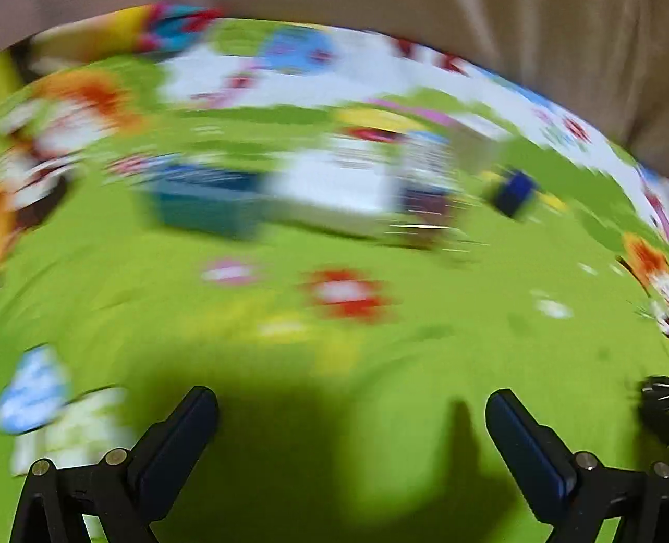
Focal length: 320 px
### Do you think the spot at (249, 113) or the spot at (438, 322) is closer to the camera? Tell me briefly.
The spot at (438, 322).

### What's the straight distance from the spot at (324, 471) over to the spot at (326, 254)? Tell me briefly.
approx 4.1 inches

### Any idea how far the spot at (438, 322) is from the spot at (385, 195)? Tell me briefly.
Just about 2.8 inches.

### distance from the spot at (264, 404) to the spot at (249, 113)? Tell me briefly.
My estimate is 10.3 inches.

